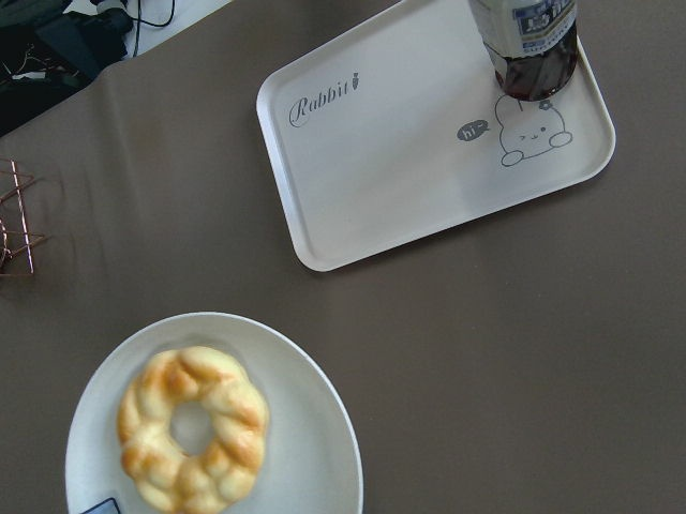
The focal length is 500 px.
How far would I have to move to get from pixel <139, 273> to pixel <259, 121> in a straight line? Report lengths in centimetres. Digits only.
24.7
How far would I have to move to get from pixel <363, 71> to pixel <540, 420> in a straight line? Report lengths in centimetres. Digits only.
36.5
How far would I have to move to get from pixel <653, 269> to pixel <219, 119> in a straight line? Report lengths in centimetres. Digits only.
46.0
